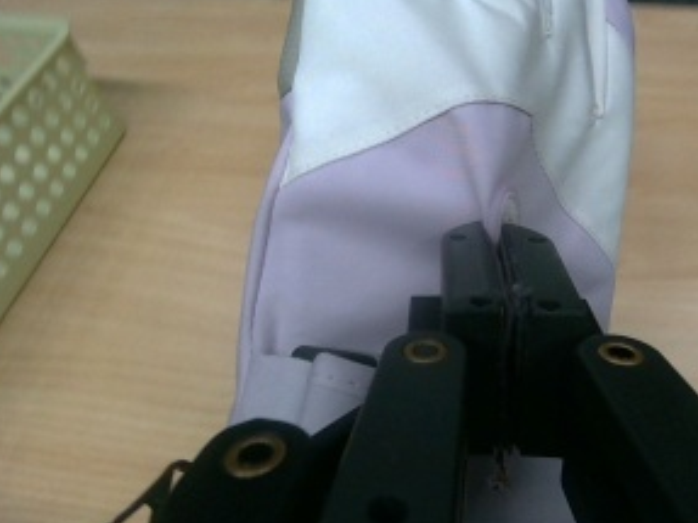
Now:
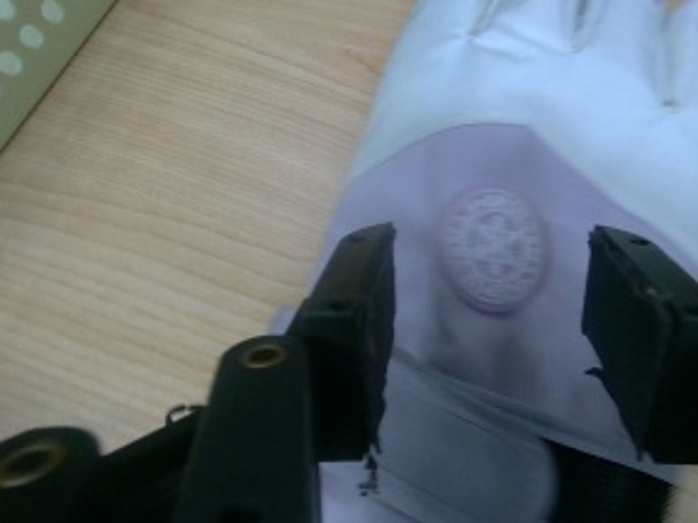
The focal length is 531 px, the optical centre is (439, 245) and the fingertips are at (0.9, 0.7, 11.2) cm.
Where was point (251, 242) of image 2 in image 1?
[191, 370]
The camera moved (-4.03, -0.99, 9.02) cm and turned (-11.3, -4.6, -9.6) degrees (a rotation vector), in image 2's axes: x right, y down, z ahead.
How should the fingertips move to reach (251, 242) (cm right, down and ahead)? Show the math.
Same point in image 1: (191, 370)
Lens distortion: small, but the point shifts too little to triangulate reliably
Estimated depth ≈ 20.5 cm
Right of the camera = (x - centre x) × depth / focal length = (251 - 439) × 20.5 / 531 = -7.3 cm
Down from the camera = (y - centre y) × depth / focal length = (242 - 245) × 20.5 / 531 = -0.1 cm
From the fingertips = (right, down, depth) - fingertips = (-7.3, -0.1, 20.5) - (0.9, 0.7, 11.2) = (-8.2, -0.8, 9.3) cm
Between the fingers? no
